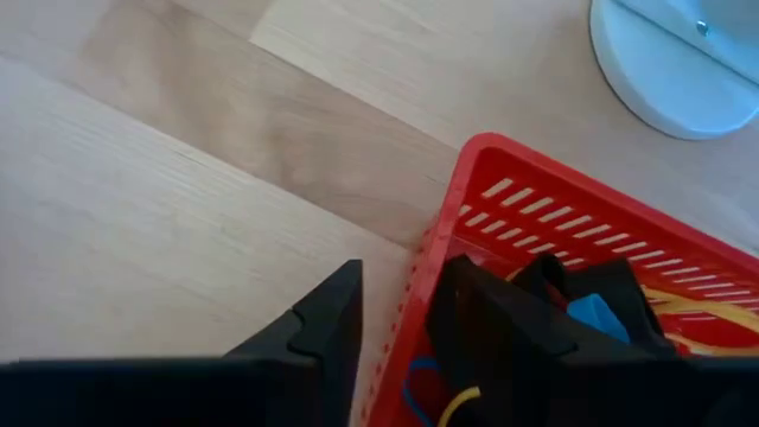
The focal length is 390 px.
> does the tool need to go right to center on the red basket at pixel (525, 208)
Yep
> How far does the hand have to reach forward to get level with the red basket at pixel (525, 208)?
About 0.8 inches.
